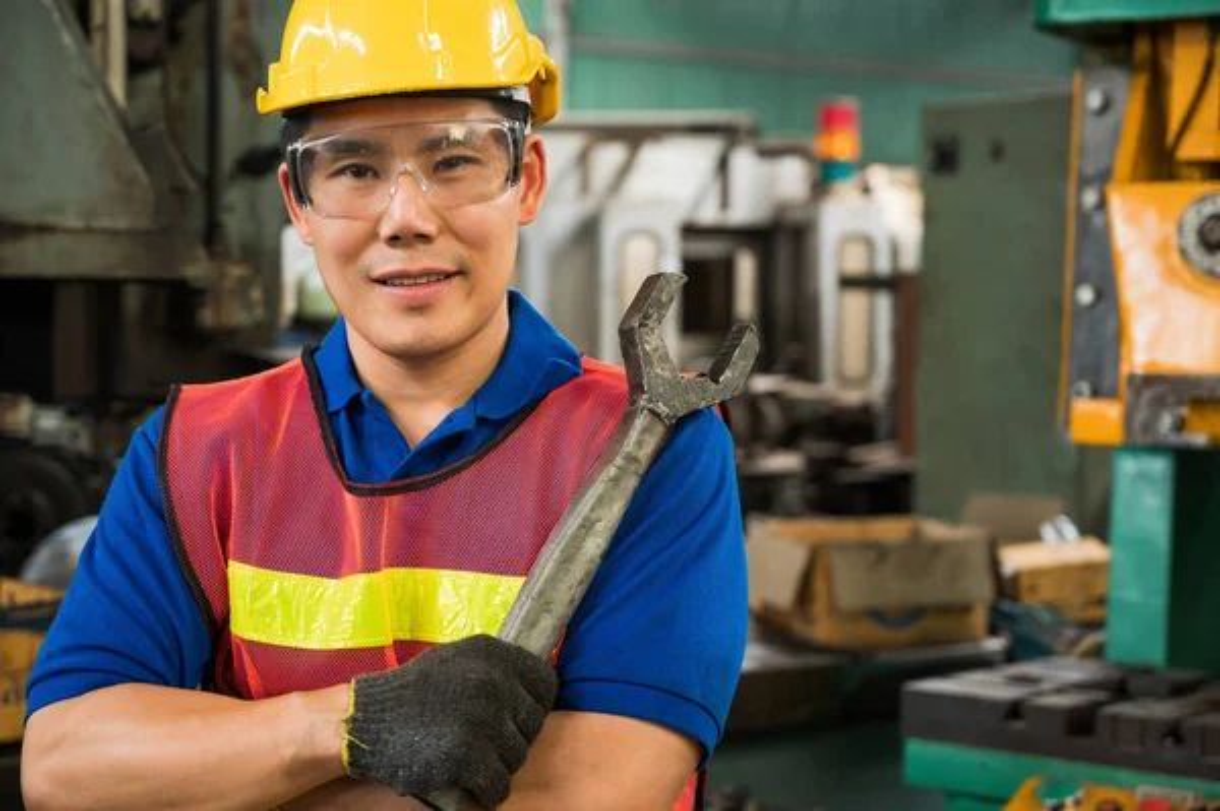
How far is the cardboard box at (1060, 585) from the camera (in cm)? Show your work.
Endpoints: (1001, 580), (1108, 580)
True size ~ 30.3 cm
Size in the image = 1108 - 1001 = 107 px
Focal length ~ 1750 px
Depth = focal length * true size / size in the image = 1750 * 30.3 / 107 = 495.6 cm
